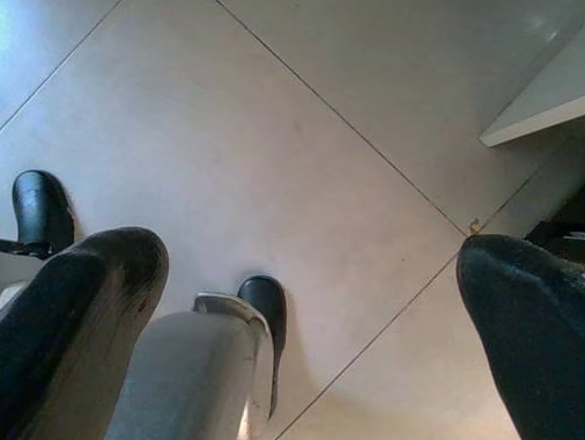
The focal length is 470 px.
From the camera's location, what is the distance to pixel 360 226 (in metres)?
0.639

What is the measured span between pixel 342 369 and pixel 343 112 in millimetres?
349

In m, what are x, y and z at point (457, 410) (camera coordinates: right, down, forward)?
(0.221, 0.256, 0.640)

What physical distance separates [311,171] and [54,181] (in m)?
0.358

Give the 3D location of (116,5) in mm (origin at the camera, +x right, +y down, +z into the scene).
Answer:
(-239, -291, 621)

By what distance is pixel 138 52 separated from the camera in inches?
24.59

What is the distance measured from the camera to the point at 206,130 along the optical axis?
2.079ft

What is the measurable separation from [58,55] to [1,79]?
86 mm

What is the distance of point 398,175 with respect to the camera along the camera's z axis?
0.637 m

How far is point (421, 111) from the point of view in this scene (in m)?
0.635

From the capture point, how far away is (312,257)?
0.641m

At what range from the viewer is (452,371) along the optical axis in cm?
63.8

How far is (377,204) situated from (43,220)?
448mm

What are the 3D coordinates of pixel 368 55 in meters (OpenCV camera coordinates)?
(0.102, -0.223, 0.630)

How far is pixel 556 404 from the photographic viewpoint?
0.072 metres

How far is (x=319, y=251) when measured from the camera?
641 millimetres

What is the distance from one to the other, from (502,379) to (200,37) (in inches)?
24.66

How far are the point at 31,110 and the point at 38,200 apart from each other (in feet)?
0.416
